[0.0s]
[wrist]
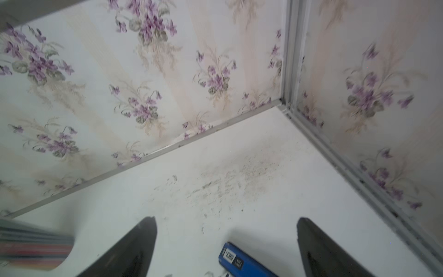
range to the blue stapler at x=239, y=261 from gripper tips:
0.22 m
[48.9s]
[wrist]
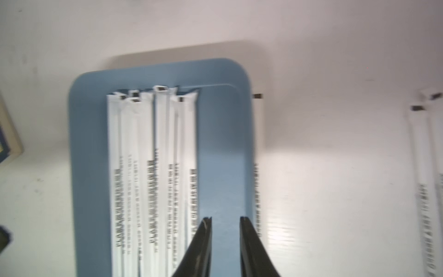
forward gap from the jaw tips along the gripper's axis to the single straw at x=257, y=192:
0.06 m
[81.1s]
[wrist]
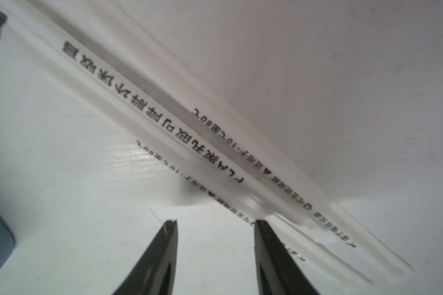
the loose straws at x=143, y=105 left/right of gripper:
left
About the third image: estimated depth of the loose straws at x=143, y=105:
0.09 m
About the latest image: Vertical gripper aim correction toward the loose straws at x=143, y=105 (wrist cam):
up
